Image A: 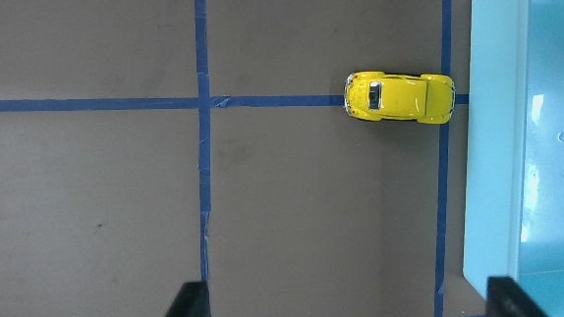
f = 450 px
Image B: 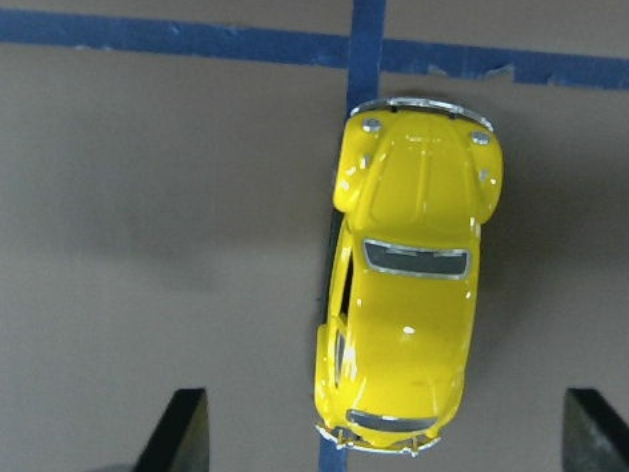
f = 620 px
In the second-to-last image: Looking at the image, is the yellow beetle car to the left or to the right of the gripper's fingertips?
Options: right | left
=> right
